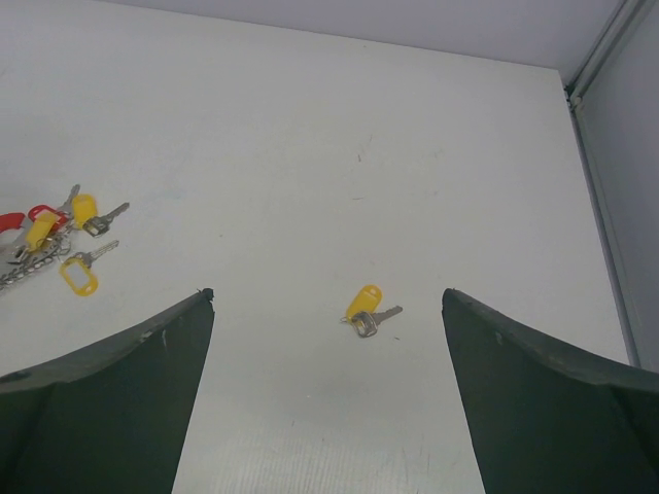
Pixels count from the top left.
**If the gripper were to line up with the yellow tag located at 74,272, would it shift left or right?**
left

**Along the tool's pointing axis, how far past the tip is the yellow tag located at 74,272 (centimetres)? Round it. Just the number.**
15

